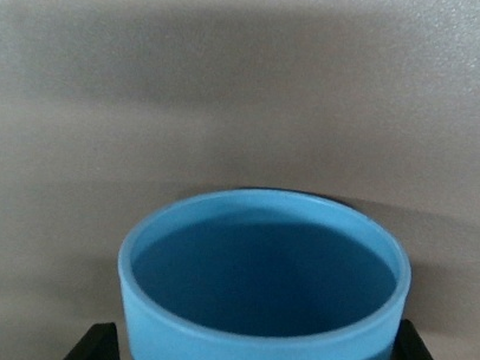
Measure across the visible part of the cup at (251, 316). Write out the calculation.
Actual size ~ 7.1 cm
Endpoints: (125, 316), (400, 316)
Size in pixels = 400 - 125 = 275 px
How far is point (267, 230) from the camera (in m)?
0.165
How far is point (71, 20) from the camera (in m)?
0.158
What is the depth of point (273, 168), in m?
0.162
